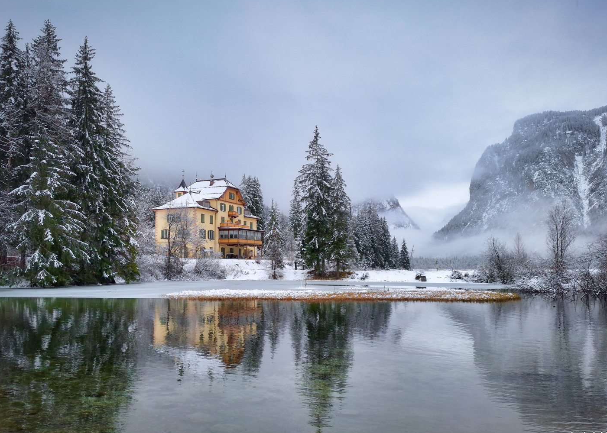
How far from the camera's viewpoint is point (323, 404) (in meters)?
6.28

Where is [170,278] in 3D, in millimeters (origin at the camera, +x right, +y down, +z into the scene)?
(-15354, 7129, 45248)

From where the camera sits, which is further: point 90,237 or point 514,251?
point 514,251

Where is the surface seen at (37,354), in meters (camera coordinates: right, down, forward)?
(-6.29, 3.28, 9.34)

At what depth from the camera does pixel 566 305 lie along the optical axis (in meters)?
21.9

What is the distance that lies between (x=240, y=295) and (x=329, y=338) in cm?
1419

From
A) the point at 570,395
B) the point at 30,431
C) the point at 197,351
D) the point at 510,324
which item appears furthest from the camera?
the point at 510,324

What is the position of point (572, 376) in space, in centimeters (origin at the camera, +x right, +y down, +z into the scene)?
(543, 323, 779)

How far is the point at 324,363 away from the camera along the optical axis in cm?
886

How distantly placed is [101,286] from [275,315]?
2316 centimetres

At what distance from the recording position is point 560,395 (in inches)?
262

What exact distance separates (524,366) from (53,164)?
3320 cm

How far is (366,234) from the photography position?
70853 mm

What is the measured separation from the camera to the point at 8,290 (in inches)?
1131

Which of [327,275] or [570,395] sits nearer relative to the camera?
[570,395]

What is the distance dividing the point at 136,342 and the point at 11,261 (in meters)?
28.2

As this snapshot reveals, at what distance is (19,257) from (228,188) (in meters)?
41.1

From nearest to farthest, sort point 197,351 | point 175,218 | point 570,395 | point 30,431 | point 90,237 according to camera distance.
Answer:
point 30,431
point 570,395
point 197,351
point 90,237
point 175,218

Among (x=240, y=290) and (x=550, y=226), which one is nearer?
(x=240, y=290)

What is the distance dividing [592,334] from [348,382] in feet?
32.6

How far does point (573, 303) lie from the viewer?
23.4 metres

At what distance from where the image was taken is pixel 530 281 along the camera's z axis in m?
30.9

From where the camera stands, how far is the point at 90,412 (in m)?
5.79
